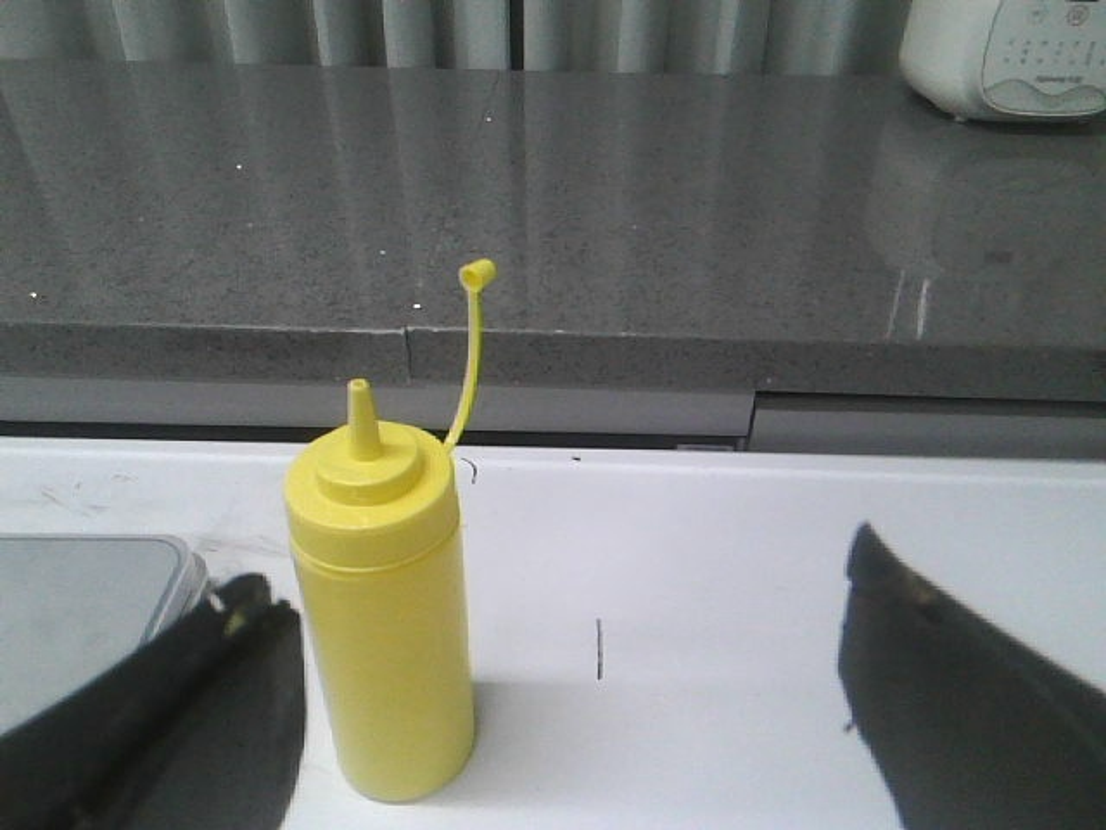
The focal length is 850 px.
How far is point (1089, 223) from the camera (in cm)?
66.0
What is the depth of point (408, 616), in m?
0.308
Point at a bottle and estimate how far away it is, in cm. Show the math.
Position in the image: (370, 491)
Endpoints: (289, 523), (458, 531)
Size in pixels = sqrt((458 - 289)^2 + (531 - 523)^2) = 169 px
True size: about 5.9 cm
Depth = focal length * true size / size in pixels = 850 * 5.9 / 169 = 29.7 cm
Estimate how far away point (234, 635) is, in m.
0.085
